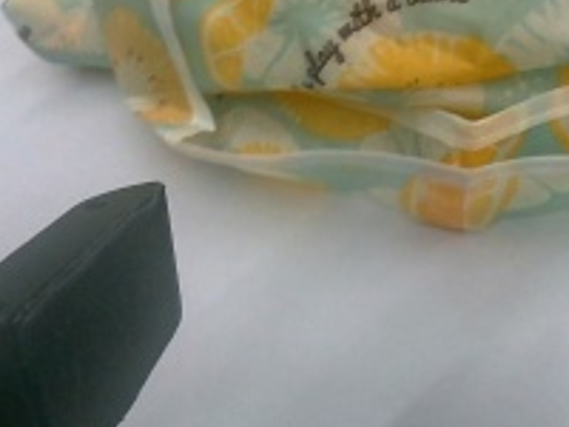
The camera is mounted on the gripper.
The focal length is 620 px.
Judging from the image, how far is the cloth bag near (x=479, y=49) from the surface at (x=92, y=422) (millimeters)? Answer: 101
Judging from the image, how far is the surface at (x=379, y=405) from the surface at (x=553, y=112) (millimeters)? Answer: 77
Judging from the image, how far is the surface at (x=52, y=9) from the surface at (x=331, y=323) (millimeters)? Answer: 134
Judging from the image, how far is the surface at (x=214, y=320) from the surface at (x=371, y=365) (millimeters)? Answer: 41
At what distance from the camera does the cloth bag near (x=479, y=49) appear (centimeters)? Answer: 12.8
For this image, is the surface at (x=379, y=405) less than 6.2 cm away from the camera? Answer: Nope.
